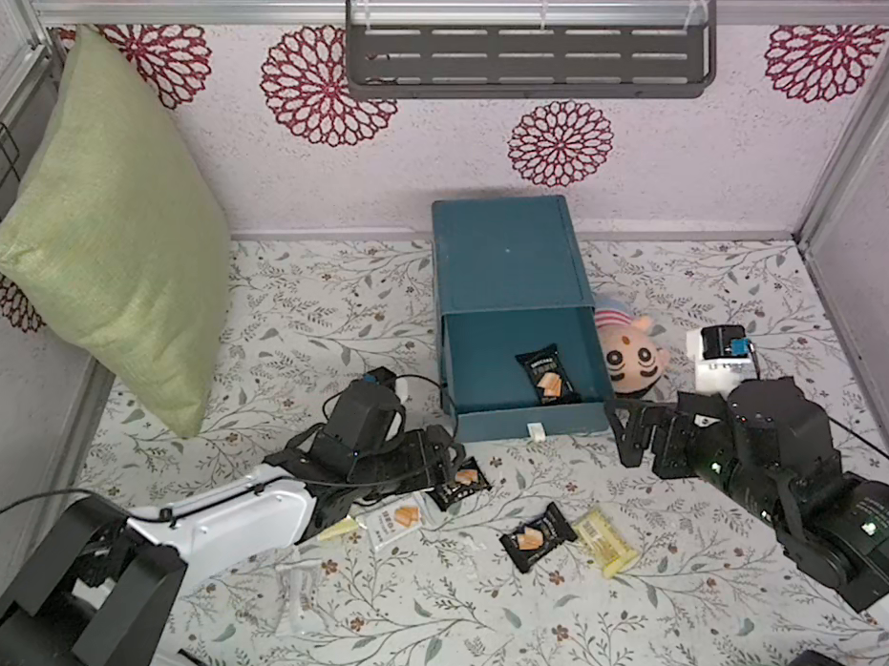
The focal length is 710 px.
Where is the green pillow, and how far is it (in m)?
(137, 279), 0.858 m
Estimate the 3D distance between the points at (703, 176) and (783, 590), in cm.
65.8
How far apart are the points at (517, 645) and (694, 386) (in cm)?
45.8
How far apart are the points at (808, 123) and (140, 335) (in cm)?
103.9
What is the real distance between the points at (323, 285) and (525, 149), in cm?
40.2
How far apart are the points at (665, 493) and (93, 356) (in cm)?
75.7
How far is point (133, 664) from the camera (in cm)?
45.9
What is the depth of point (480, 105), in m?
1.106
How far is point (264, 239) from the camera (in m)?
1.242
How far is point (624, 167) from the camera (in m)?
1.187
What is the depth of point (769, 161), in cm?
117.4
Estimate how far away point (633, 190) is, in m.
1.232
